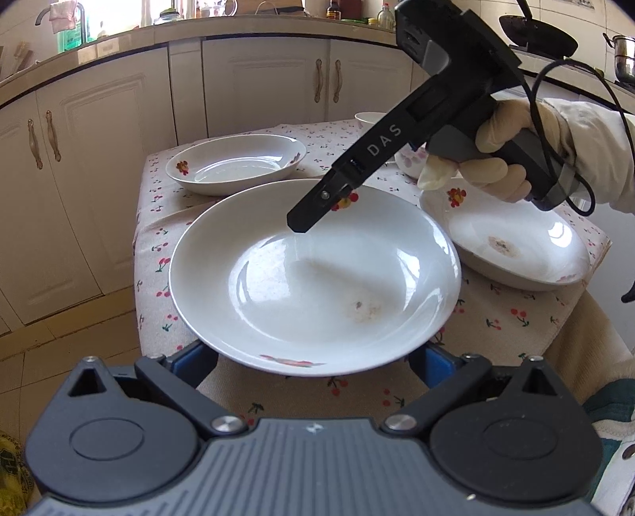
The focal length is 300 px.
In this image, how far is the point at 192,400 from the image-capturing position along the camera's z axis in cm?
6.7

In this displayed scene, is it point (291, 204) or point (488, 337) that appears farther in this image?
point (291, 204)

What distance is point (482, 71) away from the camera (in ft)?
0.396

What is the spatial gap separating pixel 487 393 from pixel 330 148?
1.489 feet

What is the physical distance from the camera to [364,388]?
148 mm

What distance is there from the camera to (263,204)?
217 mm

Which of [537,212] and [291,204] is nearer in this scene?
[291,204]

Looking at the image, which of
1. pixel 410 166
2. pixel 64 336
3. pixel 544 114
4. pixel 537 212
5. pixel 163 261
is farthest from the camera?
pixel 64 336

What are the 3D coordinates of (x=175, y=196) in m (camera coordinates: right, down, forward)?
(-0.171, -0.088, 0.331)

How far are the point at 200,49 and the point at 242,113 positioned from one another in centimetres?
23.3

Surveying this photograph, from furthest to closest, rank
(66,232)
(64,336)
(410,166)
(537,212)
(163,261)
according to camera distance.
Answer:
1. (64,336)
2. (66,232)
3. (410,166)
4. (537,212)
5. (163,261)

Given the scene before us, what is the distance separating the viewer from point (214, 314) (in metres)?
0.146

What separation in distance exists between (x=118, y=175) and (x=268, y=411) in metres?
0.790

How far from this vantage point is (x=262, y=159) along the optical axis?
0.405 metres

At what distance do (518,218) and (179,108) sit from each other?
780 millimetres

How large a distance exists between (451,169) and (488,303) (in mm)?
102

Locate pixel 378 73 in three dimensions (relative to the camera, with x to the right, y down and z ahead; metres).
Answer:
(0.220, -0.668, 0.847)

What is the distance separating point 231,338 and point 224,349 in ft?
0.049

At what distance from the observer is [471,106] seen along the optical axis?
0.479 ft

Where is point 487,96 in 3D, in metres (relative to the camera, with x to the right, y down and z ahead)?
(0.110, -0.108, 0.141)

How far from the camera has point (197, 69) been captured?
0.599 metres

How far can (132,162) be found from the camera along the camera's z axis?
0.652m
